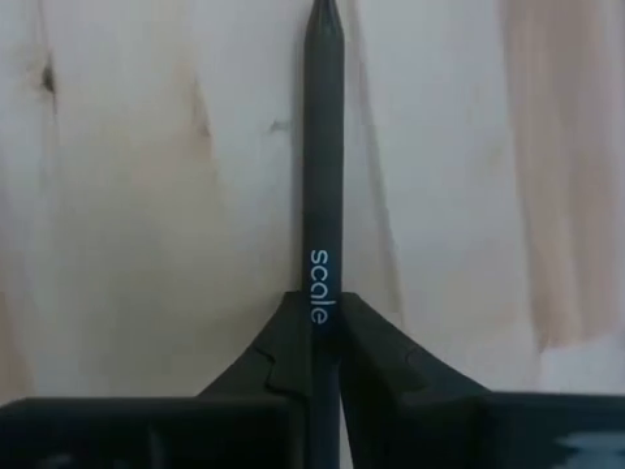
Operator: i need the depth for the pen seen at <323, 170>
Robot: Close to 0.094 metres.
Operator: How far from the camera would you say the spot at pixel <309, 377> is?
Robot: Estimated at 0.065 metres.
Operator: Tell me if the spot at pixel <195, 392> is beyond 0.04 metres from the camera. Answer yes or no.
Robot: yes
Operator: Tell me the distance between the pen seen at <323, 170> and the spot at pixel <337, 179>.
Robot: Around 0.004 metres.
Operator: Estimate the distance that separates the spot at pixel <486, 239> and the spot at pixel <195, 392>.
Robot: Approximately 0.083 metres.
